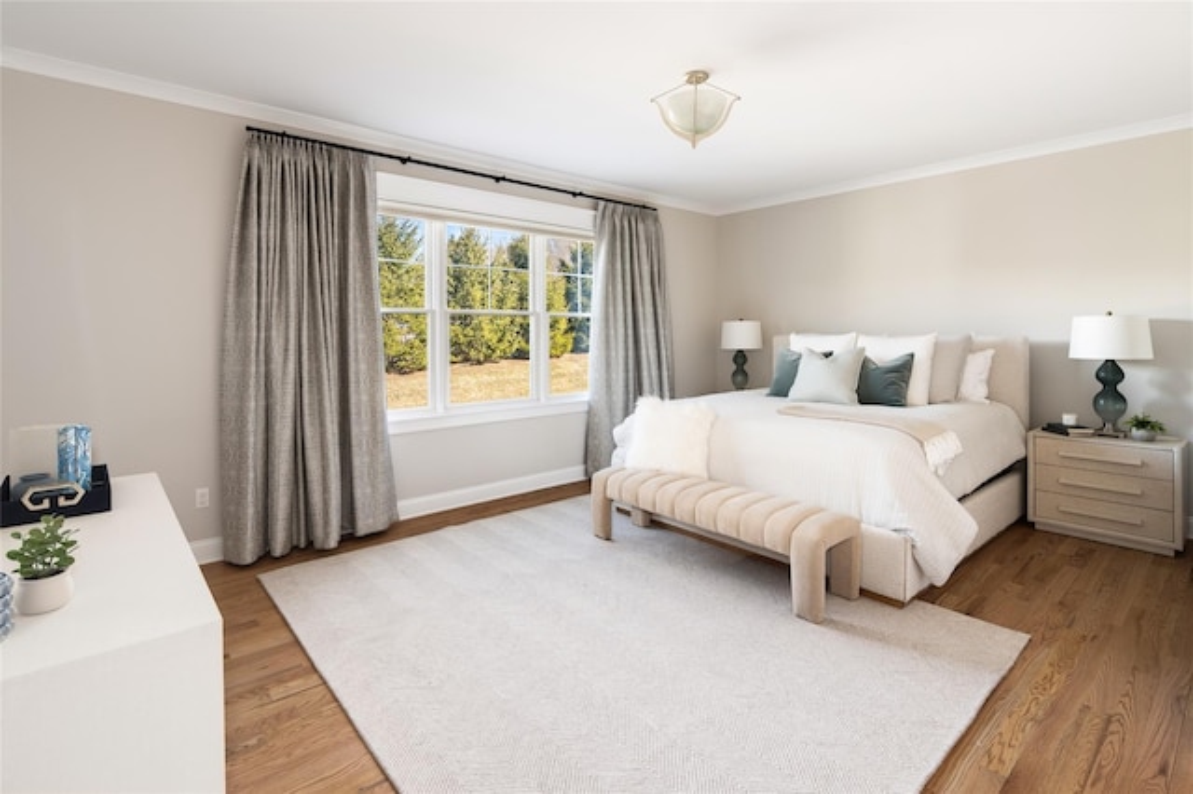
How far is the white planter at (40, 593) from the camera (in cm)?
110.3
